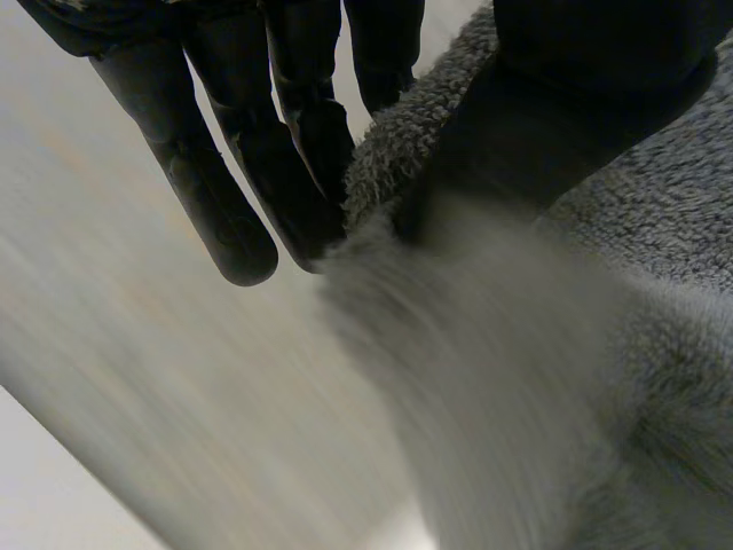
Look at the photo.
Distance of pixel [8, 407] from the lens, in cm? 49.3 cm.
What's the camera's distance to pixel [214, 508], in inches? 21.2 in.
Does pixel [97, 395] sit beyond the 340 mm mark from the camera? Yes.
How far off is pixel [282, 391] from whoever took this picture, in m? 0.540 m.
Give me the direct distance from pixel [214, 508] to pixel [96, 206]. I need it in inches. 14.9 in.
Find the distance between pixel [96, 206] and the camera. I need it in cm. 49.8 cm.
